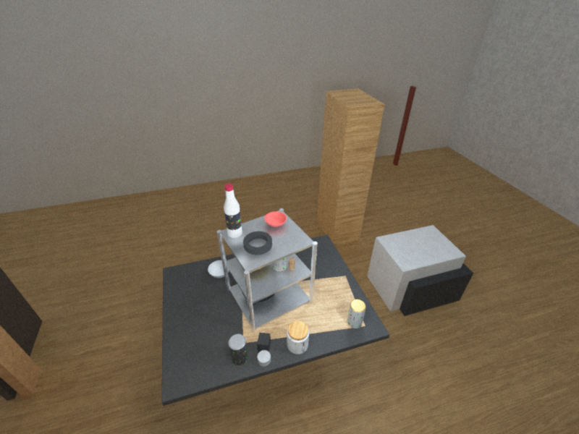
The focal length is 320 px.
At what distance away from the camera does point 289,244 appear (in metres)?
1.27

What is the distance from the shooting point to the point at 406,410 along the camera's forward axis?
1997 mm

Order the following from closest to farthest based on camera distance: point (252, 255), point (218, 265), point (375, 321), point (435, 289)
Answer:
point (252, 255) < point (375, 321) < point (218, 265) < point (435, 289)

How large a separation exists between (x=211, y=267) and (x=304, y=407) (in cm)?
112.8

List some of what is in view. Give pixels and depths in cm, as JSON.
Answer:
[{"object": "can", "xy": [356, 313], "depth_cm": 132.0}, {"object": "bowl", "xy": [275, 218], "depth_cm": 139.7}, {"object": "bottle", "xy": [231, 213], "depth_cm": 122.5}]

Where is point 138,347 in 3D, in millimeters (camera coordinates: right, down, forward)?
(-1101, 953, 2323)

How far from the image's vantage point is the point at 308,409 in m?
2.00

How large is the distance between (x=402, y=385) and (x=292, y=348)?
127.7cm

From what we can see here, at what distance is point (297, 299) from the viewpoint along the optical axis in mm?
1497

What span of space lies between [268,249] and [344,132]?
158.3cm

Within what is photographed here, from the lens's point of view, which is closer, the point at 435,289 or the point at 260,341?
the point at 260,341

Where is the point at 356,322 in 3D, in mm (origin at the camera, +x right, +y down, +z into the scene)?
(285, 452, 1357)

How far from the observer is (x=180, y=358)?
127.5cm

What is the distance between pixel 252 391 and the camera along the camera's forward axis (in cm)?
208.2

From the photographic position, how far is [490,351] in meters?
2.31

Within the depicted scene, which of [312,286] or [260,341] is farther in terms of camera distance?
[312,286]

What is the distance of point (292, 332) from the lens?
1.25m

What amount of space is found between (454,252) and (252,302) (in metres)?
1.85
